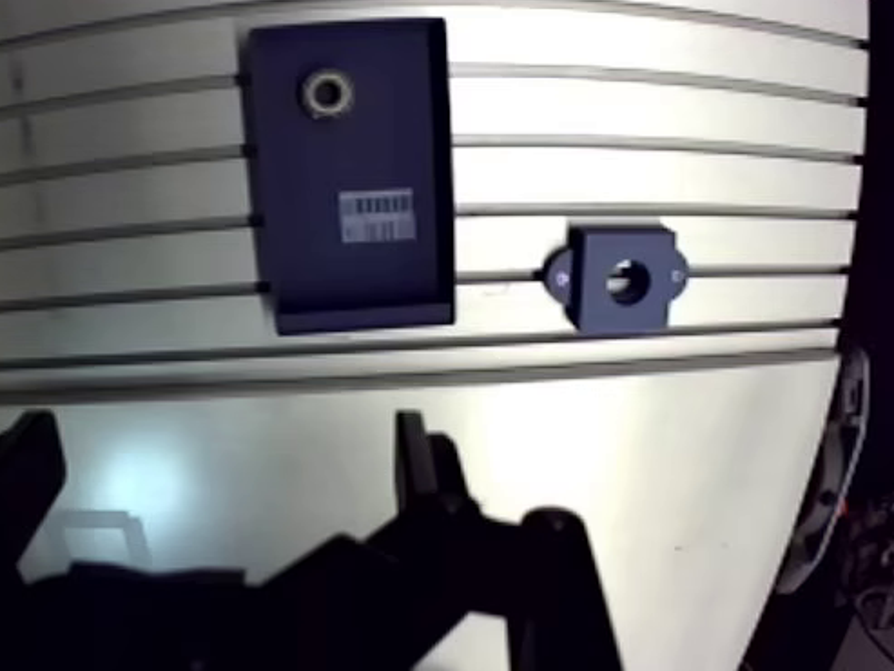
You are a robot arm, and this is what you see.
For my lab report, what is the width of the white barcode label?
3.5 cm.

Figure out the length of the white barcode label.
5.1 cm.

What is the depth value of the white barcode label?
47.2 cm.

